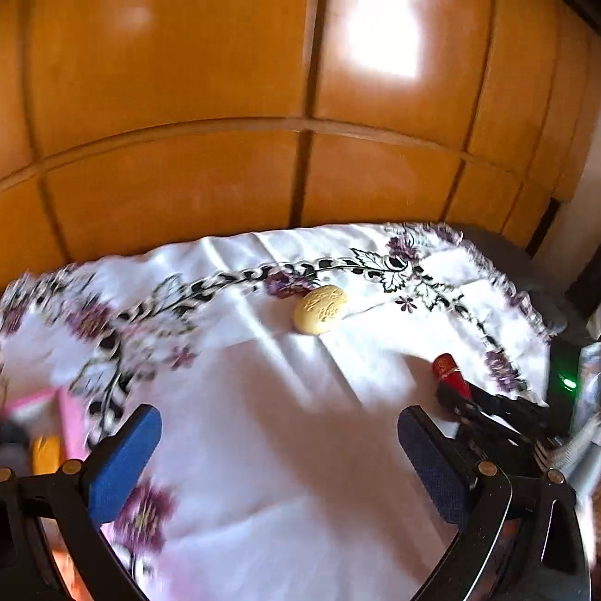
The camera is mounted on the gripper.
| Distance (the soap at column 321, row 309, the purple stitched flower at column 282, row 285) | 7.0 cm |
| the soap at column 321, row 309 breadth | 4.2 cm |
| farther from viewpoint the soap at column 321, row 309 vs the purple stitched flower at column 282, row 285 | the purple stitched flower |
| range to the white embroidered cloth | 18.0 cm |
